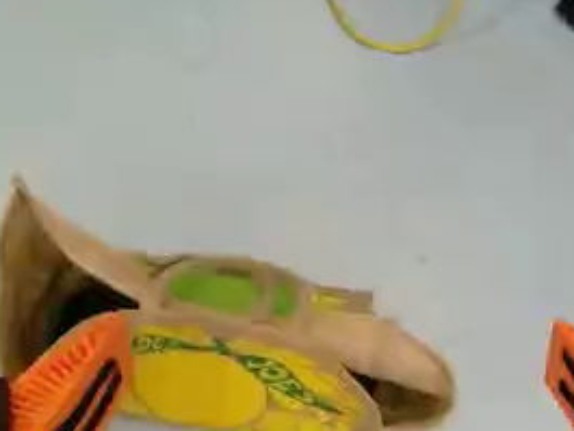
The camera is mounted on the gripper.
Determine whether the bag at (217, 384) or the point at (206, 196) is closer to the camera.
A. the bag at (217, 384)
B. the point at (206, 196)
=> A. the bag at (217, 384)
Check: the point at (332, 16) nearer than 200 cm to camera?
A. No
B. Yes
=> B. Yes
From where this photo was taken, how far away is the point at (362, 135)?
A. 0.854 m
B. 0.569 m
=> A. 0.854 m
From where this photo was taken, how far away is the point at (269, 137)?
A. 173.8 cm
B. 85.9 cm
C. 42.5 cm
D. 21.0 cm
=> B. 85.9 cm
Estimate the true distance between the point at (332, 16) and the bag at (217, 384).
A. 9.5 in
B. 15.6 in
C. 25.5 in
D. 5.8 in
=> C. 25.5 in
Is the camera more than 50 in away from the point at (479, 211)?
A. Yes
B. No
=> B. No
